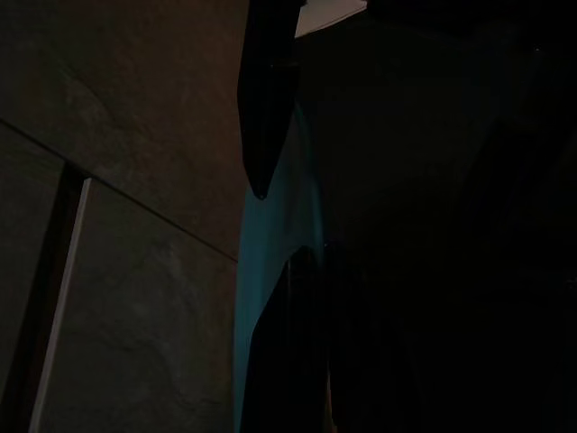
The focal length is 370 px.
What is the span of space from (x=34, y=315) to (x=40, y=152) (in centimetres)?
10.7

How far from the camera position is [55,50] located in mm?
275

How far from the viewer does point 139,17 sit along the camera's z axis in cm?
40.2

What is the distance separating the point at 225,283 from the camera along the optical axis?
0.41 metres

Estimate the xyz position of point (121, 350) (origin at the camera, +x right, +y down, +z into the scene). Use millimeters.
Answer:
(-120, 96, 253)

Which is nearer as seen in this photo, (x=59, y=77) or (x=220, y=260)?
(x=59, y=77)

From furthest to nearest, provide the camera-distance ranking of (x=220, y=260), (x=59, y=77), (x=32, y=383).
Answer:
(x=220, y=260), (x=59, y=77), (x=32, y=383)

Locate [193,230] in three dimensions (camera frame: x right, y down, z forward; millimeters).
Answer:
(-102, 16, 380)

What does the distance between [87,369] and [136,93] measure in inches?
10.12

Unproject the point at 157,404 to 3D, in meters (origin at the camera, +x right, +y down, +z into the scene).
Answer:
(-0.101, 0.144, 0.270)

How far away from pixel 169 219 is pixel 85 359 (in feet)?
0.50

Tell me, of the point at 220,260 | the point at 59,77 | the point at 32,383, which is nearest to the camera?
the point at 32,383

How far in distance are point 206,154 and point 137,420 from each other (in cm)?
30.0

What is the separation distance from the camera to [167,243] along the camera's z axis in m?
0.34

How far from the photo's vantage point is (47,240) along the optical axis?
0.736 feet

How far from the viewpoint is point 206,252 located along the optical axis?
1.284 ft

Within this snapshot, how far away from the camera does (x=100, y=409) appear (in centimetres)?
22.5

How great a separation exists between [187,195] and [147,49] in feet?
0.56

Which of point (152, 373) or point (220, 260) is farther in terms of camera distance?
point (220, 260)

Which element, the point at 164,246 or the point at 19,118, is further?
the point at 164,246

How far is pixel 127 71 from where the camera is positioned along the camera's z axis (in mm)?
353

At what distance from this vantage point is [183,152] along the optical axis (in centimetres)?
40.5

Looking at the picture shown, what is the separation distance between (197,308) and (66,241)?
0.487ft
